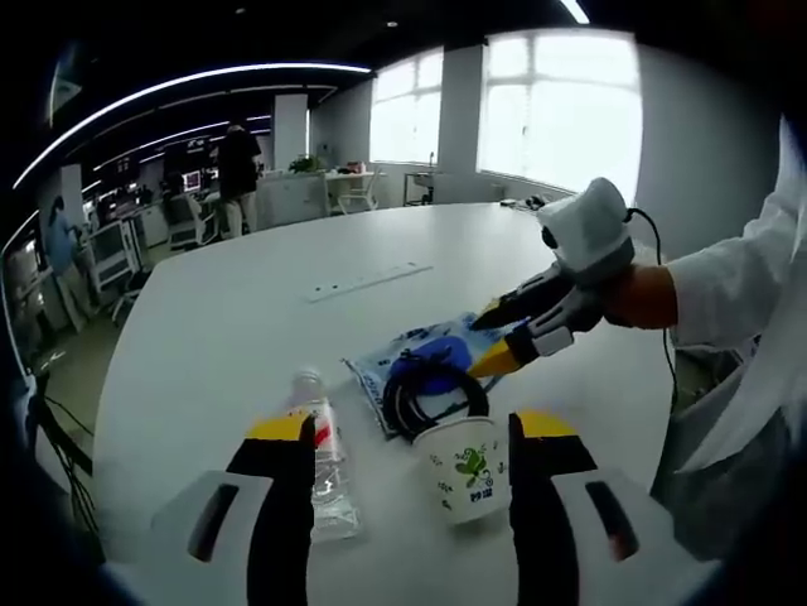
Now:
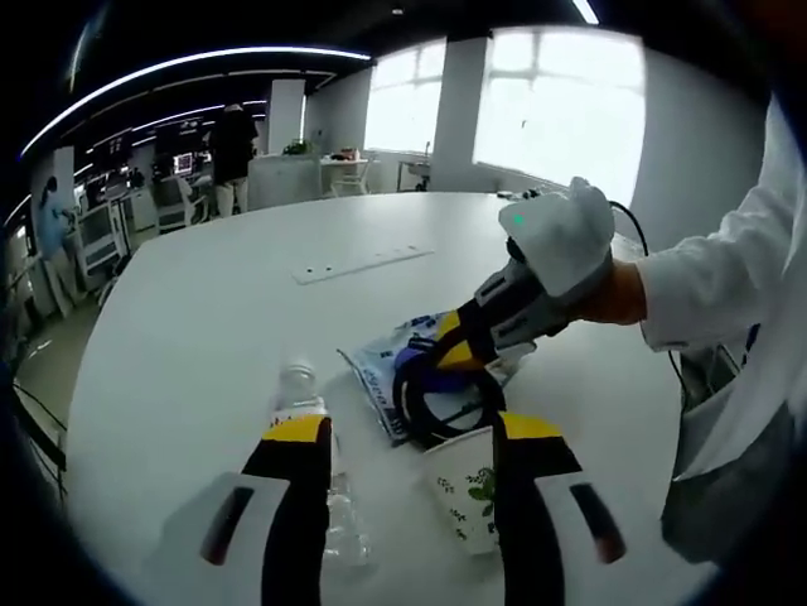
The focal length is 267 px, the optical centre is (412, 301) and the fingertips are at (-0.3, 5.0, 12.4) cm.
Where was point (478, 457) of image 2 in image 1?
[465, 441]
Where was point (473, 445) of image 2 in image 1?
[460, 430]
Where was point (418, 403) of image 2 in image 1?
[409, 404]
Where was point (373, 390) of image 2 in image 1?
[372, 393]
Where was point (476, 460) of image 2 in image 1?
[462, 443]
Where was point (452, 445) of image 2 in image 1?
[440, 429]
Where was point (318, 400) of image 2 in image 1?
[323, 400]
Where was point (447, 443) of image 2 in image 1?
[435, 428]
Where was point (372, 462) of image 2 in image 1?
[369, 453]
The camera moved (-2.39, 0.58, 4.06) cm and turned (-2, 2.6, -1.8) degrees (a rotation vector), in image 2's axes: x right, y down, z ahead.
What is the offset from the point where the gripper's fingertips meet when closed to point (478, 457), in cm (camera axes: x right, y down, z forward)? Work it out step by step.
Match in image 1: (465, 441)
Lens distortion: too large to triangulate
Depth by eye ≈ 14.1 cm
Right of the camera ≈ 4.1 cm
Down from the camera ≈ 9.7 cm
From the fingertips = (right, down, depth) - fingertips = (4.1, 9.7, 14.1) - (-0.3, 5.0, 12.4) = (4.4, 4.7, 1.7) cm
If I closed now, would that point be between the fingertips? no
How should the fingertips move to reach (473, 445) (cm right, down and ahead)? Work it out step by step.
Match in image 1: (460, 430)
Lens distortion: too large to triangulate
Depth by eye ≈ 14.7 cm
Right of the camera ≈ 3.8 cm
Down from the camera ≈ 9.0 cm
From the fingertips = (right, down, depth) - fingertips = (3.8, 9.0, 14.7) - (-0.3, 5.0, 12.4) = (4.1, 4.0, 2.3) cm
If I closed now, would that point be between the fingertips? no
